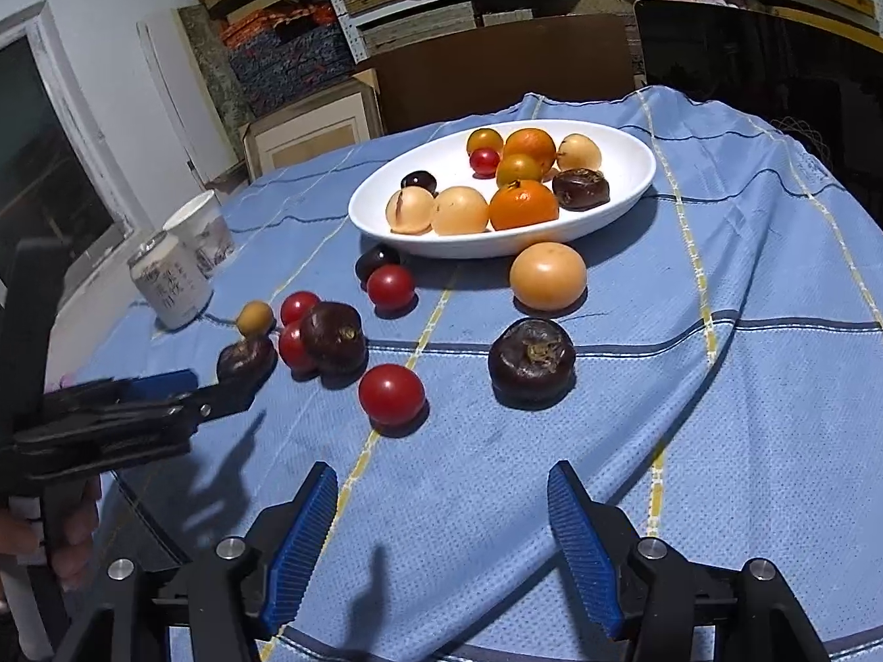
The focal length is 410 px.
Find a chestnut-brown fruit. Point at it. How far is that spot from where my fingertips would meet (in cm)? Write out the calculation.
Where the fingertips would meet: pixel (447, 477), depth ≈ 12.9 cm
Chestnut-brown fruit: pixel (329, 331), depth ≈ 20.9 cm
Ahead = object depth - fingertip depth = 20.9 - 12.9 = 8.0 cm
Right of the fingertips ≈ -6.2 cm
Down from the fingertips ≈ -5.5 cm
Total distance = sqrt(ahead^2 + right^2 + down^2) = sqrt(8.0^2 + (-6.2)^2 + (-5.5)^2) = 11.5 cm
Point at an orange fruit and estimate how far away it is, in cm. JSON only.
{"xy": [524, 203], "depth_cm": 22.8}
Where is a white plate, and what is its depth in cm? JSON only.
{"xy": [630, 164], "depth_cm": 28.1}
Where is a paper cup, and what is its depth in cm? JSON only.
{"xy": [198, 224], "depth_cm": 36.3}
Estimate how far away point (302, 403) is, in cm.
22.4
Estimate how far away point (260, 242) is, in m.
0.429
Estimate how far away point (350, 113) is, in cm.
117.9
